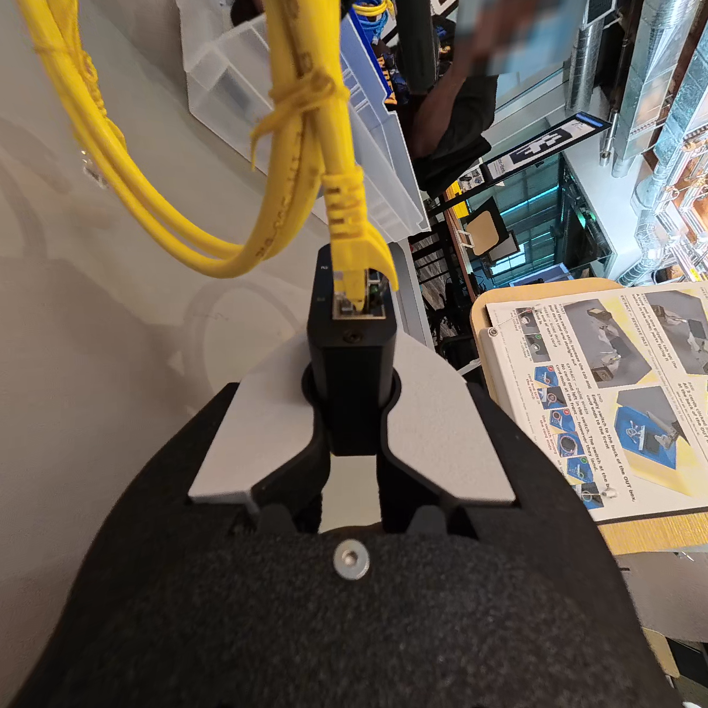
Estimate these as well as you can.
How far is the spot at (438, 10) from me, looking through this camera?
108 centimeters
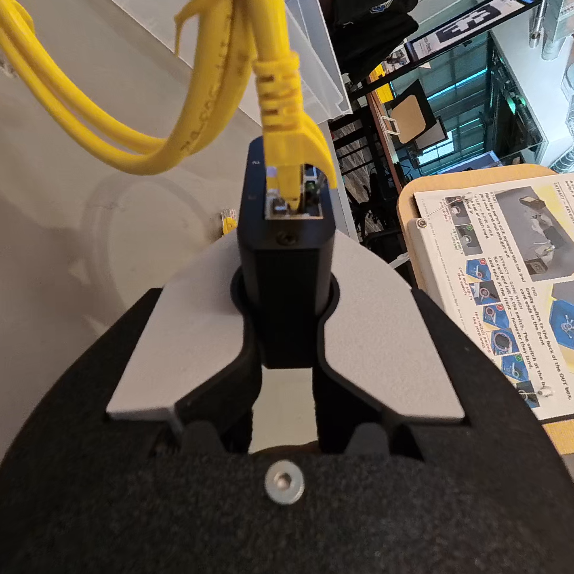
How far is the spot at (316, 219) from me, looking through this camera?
7 centimeters
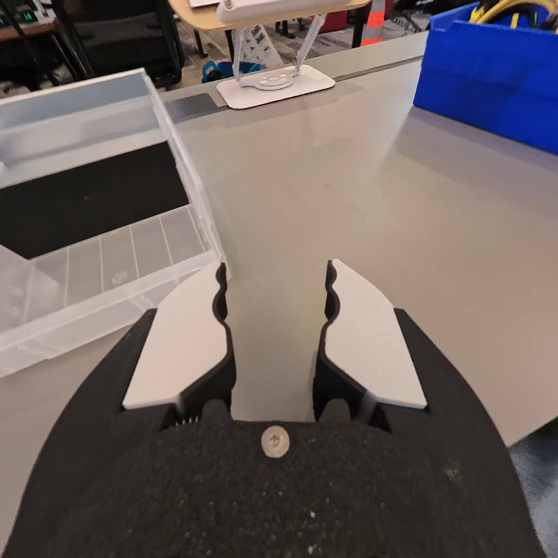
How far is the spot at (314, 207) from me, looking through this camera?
27 centimeters
